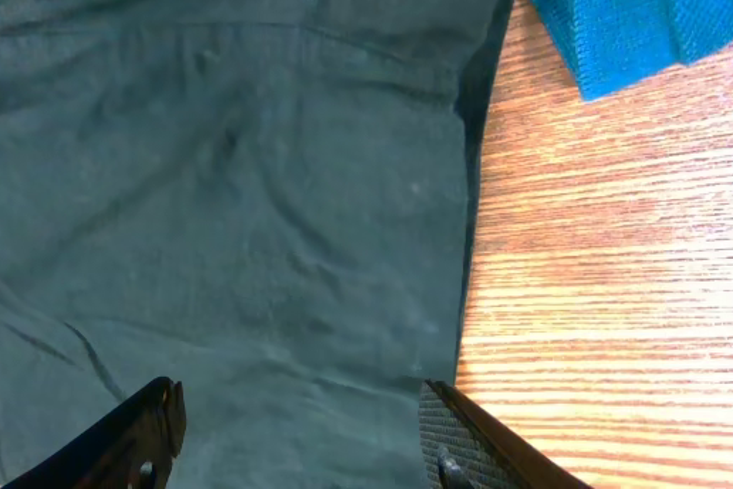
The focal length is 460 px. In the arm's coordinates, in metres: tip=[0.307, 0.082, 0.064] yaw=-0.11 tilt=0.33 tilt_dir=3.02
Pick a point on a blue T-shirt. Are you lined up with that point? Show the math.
Blue T-shirt: pixel (639, 22)
Going straight down, the gripper lands at: (374, 244)
Offset right in the picture ≈ 0.059 m
Offset up in the picture ≈ 0.072 m
Picture right, in the arm's axes = (cos(yaw), sin(yaw)) = (cos(-0.11), sin(-0.11)) = (0.994, -0.110)
Picture up, in the arm's axes = (-sin(yaw), cos(yaw)) = (0.110, 0.994)
Move = offset right × picture right + offset up × picture up = 0.059 × (0.994, -0.110) + 0.072 × (0.110, 0.994) = (0.067, 0.065) m
Goal = tip + move = (0.307, 0.082) + (0.067, 0.065) = (0.374, 0.147) m
Distance to move = √(0.067² + 0.065²) = 0.093 m
Lined up (within 0.02 m)? 0.093 ≥ 0.02, so no
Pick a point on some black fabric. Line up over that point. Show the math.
Black fabric: pixel (208, 191)
Going straight down, the gripper lands at: (374, 244)
Offset right in the picture ≈ -0.066 m
Offset up in the picture ≈ 0.013 m
Picture right, in the arm's axes = (cos(yaw), sin(yaw)) = (cos(-0.11), sin(-0.11)) = (0.994, -0.110)
Picture up, in the arm's axes = (-sin(yaw), cos(yaw)) = (0.110, 0.994)
Move = offset right × picture right + offset up × picture up = -0.066 × (0.994, -0.110) + 0.013 × (0.110, 0.994) = (-0.064, 0.020) m
Goal = tip + move = (0.307, 0.082) + (-0.064, 0.020) = (0.243, 0.102) m
Distance to move = √((-0.064)² + 0.020²) = 0.067 m
Lined up to begin with (within 0.02 m)? 0.067 ≥ 0.02, so no
